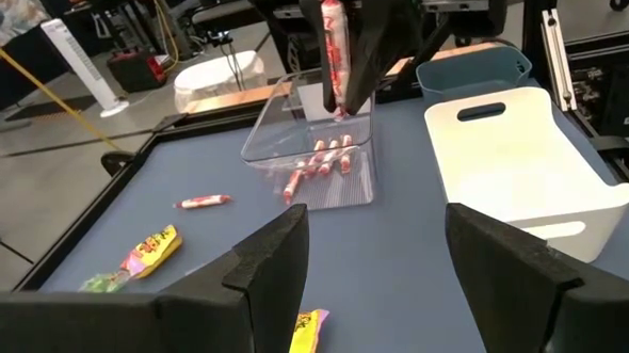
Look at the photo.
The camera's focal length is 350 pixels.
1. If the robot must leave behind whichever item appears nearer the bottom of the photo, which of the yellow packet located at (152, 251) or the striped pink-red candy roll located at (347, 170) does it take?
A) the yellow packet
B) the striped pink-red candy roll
B)
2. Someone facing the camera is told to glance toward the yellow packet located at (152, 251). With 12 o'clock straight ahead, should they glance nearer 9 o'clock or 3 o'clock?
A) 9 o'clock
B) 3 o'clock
B)
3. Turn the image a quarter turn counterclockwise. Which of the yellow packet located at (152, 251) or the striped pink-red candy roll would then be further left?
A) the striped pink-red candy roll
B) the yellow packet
A)
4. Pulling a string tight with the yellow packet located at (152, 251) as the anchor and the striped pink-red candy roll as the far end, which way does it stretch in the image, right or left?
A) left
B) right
B)
